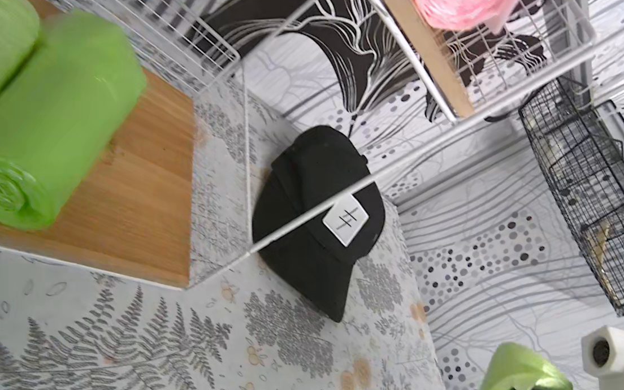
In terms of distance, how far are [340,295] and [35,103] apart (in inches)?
13.24

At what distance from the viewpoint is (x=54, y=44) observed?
0.278 metres

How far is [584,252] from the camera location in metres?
0.572

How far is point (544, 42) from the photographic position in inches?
23.02

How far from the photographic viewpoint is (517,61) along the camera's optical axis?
0.612 metres

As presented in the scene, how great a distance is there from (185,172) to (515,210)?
65.6 cm

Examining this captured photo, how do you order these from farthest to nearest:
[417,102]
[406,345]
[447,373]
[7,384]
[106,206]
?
[447,373] → [417,102] → [406,345] → [106,206] → [7,384]

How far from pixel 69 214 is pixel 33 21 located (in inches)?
4.34

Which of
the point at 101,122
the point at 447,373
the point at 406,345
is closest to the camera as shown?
the point at 101,122

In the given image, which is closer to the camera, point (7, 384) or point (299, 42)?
point (7, 384)

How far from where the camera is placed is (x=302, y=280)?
1.383ft

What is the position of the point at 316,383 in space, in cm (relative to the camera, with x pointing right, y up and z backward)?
(0.6, -18.8, -39.1)

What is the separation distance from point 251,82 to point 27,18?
1.002 ft

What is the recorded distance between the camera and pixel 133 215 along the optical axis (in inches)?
12.28

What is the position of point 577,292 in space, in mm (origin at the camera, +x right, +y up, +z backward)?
(498, -169, -626)

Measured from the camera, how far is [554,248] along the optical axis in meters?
0.673

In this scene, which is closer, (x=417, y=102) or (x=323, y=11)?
(x=323, y=11)

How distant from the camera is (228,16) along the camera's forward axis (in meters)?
0.487

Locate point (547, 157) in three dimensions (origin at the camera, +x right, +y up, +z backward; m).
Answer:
(0.435, 0.065, -0.651)

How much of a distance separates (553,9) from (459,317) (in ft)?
1.770

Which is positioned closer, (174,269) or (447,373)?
(174,269)

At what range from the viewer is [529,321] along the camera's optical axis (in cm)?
65.9

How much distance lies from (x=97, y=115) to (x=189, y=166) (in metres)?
0.109
